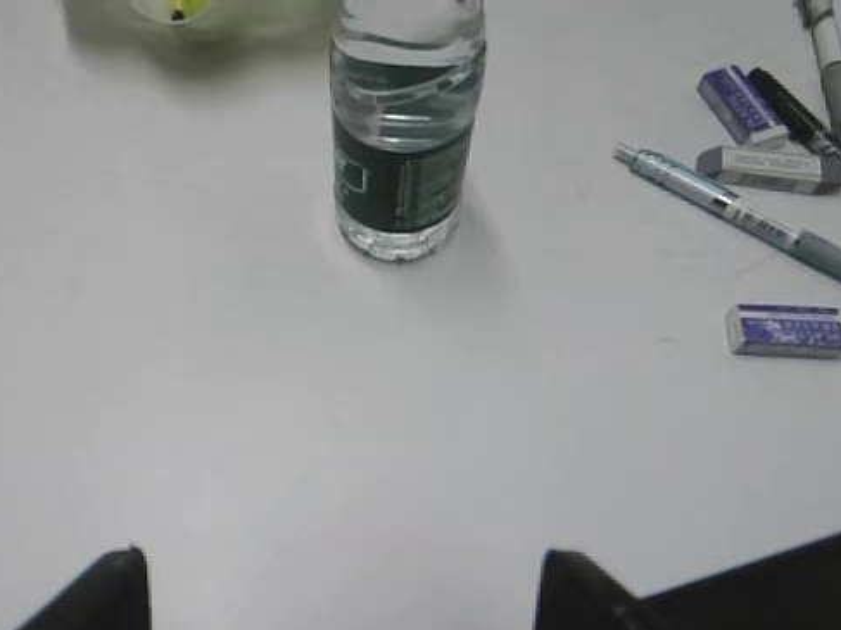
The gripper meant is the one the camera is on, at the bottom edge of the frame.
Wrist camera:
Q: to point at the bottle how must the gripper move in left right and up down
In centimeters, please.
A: Right by 2.9 cm / up by 3.9 cm
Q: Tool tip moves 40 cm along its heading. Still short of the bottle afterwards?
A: No
